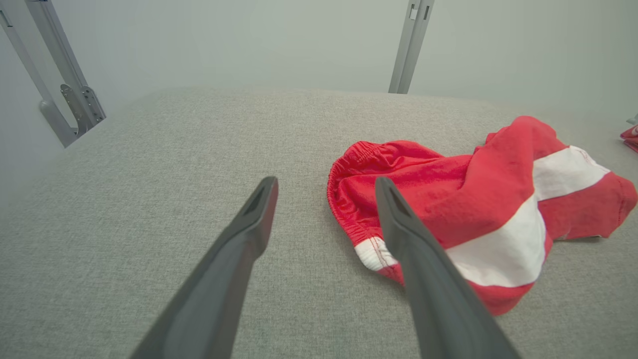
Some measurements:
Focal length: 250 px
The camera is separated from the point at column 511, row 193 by 160 mm.
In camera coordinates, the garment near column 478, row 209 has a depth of 159 mm.
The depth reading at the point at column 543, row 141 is 197 mm.
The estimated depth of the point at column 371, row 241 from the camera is 182 mm.
